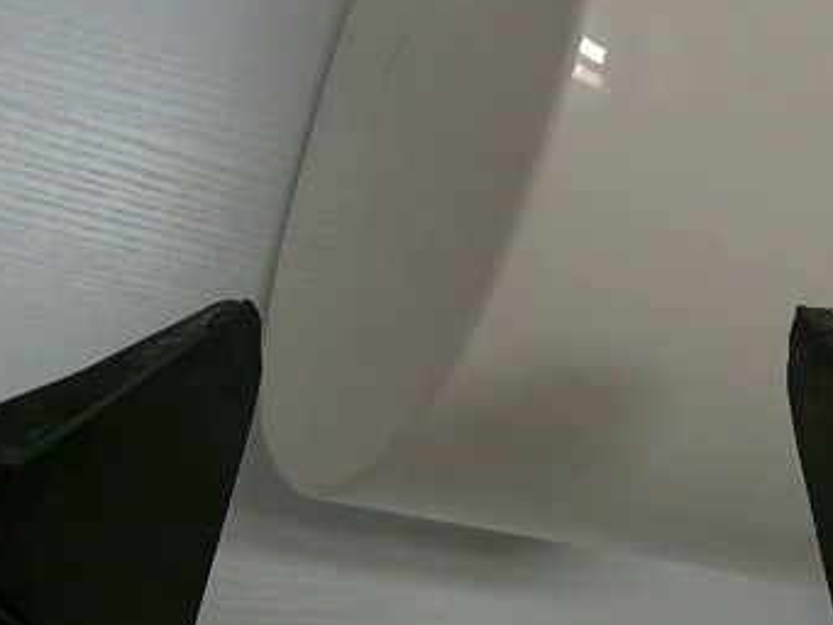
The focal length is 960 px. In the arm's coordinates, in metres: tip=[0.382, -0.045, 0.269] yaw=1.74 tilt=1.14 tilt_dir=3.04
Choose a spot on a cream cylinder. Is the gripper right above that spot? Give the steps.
Cream cylinder: pixel (699, 62)
Going straight down, the gripper lands at: (429, 338)
Gap right in the image: about 0.039 m
Gap up in the image: about 0.051 m
Image right, in the arm's axes = (cos(yaw), sin(yaw)) = (cos(1.74), sin(1.74)) = (-0.168, 0.986)
Image up, in the arm's axes = (-sin(yaw), cos(yaw)) = (-0.986, -0.168)
Move = gap right * image right + gap up * image up = 0.039 * (-0.168, 0.986) + 0.051 * (-0.986, -0.168) = (-0.057, 0.030) m
Goal = tip + move = (0.382, -0.045) + (-0.057, 0.030) = (0.325, -0.015) m
Length of the move = sqrt((-0.057)^2 + 0.030^2) = 0.064 m
Lined up (within 0.02 m)? 0.064 >= 0.02, so no
